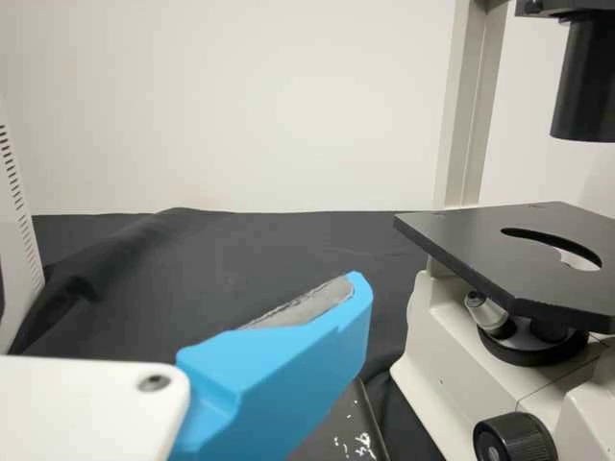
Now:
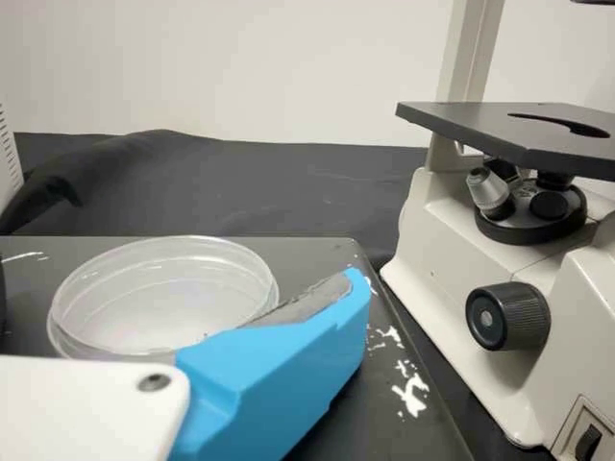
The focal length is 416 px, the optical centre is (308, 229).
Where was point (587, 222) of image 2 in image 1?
[590, 341]
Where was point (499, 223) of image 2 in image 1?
[501, 342]
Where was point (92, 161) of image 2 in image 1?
[110, 253]
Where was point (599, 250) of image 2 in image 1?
[599, 387]
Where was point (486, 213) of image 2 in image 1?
[488, 331]
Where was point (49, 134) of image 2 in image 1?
[71, 216]
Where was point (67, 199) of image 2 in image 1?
[85, 297]
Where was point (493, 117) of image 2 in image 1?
[486, 237]
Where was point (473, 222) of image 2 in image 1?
[476, 334]
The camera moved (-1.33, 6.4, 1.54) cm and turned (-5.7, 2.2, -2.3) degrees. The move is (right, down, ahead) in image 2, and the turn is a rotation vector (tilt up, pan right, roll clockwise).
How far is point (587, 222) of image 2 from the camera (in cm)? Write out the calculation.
Match in image 1: (590, 341)
Lens distortion: small
With the camera's turn undone = (590, 341) rotated by (5.7, -2.2, 2.3) degrees = (558, 306)
Shift in y = 306 - 222 = 84 px
Pixels from centre = 306 - 229 = 77 px
Depth = (focal length * move down - pixels from centre * move ahead) / shift = (416 * 6.4 - 77 * 1.54) / 84 = (2662.4 - 118.58) / 84 = 2543.82 / 84 = 30.3 cm
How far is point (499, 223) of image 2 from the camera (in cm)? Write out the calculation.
Match in image 1: (501, 342)
Lens distortion: small
With the camera's turn undone = (501, 342) rotated by (5.7, -2.2, 2.3) degrees = (474, 304)
Shift in y = 304 - 223 = 81 px
Pixels from centre = 304 - 229 = 75 px
Depth = (focal length * move down - pixels from centre * move ahead) / shift = (416 * 6.4 - 75 * 1.54) / 81 = (2662.4 - 115.5) / 81 = 2546.9 / 81 = 31.4 cm
